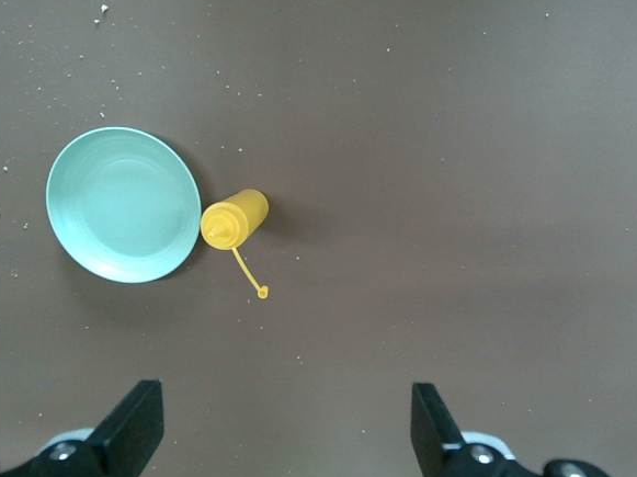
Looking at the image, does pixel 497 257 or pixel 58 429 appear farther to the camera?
pixel 58 429

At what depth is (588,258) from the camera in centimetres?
55.1

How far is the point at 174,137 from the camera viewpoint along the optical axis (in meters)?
0.534

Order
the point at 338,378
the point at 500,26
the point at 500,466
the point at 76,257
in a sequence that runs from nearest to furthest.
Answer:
the point at 500,466 < the point at 500,26 < the point at 76,257 < the point at 338,378

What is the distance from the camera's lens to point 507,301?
56.8 cm

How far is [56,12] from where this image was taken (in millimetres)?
505

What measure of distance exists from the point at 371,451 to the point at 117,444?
593 mm

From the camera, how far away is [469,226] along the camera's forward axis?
54.7cm

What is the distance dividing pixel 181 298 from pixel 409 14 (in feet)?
1.520

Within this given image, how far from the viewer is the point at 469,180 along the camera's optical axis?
0.533m

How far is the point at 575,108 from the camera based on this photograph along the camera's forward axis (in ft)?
1.667

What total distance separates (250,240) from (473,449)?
0.477 m

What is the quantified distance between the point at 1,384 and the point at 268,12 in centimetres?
64.9

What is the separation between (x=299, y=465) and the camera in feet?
2.105

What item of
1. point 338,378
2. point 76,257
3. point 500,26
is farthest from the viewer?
point 338,378

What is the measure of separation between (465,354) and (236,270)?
33.8 cm

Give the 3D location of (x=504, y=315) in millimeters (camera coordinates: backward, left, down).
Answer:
(-574, -253, 104)

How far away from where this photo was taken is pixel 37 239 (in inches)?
22.57

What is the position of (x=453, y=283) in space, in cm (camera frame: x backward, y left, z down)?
(-56.5, -18.0, 6.0)

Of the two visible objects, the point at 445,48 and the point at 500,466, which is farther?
the point at 445,48

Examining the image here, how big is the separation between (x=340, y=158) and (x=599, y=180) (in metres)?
0.326

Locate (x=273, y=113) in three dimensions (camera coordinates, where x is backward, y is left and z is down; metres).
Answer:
(-0.523, 0.055, -0.154)

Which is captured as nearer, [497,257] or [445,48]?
[445,48]
